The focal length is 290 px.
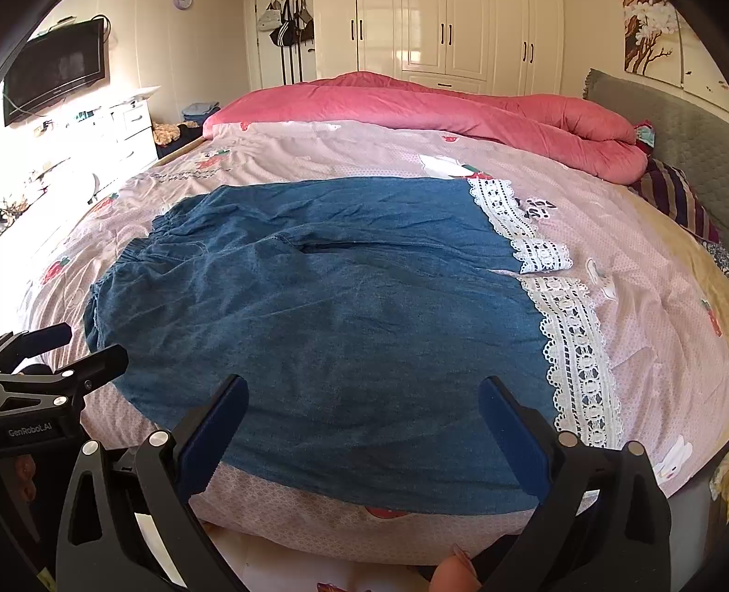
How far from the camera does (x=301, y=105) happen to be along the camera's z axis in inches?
27.51

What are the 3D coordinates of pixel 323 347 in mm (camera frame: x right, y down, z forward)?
(-27, 34, 184)

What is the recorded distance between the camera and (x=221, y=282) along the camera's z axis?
0.739 feet

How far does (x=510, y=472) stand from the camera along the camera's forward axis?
0.123 m

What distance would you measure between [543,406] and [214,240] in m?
0.335

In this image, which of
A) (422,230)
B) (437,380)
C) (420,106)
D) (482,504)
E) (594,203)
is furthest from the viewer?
(420,106)

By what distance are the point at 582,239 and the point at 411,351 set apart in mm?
300

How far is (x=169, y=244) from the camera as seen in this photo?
276mm

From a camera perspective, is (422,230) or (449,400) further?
(422,230)

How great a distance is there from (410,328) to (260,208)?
24.3 centimetres

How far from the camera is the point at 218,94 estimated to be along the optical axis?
2.053m

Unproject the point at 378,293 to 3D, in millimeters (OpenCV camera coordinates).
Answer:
(10, -2, 216)

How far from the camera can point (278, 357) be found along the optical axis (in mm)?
179

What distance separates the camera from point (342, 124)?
65.1 centimetres

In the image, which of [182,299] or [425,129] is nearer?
[182,299]

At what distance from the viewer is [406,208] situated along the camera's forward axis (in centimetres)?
32.1

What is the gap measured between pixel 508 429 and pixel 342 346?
12.4cm

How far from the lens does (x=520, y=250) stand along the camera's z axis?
259mm

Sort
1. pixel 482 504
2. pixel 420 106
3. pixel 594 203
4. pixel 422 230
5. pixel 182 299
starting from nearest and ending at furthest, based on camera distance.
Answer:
1. pixel 482 504
2. pixel 182 299
3. pixel 422 230
4. pixel 594 203
5. pixel 420 106

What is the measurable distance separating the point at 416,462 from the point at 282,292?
0.520 feet

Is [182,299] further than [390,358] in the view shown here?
Yes

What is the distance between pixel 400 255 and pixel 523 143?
65.5 cm

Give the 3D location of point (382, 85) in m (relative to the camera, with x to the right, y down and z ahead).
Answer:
(0.103, -1.171, 1.268)
